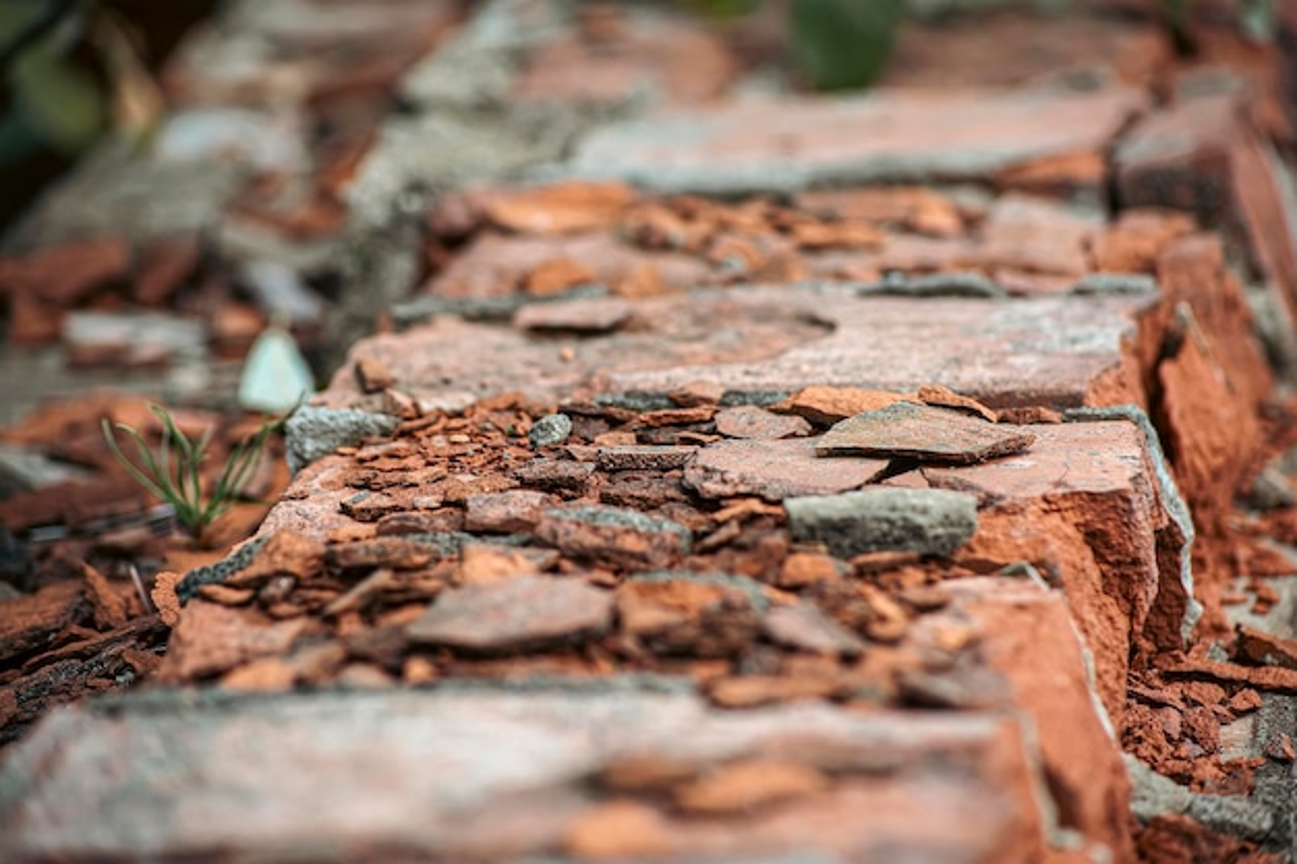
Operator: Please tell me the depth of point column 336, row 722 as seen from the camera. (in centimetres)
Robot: The z-distance from the camera to point column 336, row 722 is 48.9 cm.
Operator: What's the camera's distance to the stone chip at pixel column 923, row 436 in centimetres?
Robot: The stone chip at pixel column 923, row 436 appears at a camera distance of 59.7 cm.
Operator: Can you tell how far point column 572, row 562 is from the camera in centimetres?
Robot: The range from the camera to point column 572, row 562 is 55.2 cm.
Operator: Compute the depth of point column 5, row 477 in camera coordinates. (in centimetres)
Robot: The camera is separated from point column 5, row 477 by 76.9 cm.
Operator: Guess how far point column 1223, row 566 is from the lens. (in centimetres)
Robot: The z-distance from the camera to point column 1223, row 566 is 67.1 cm.
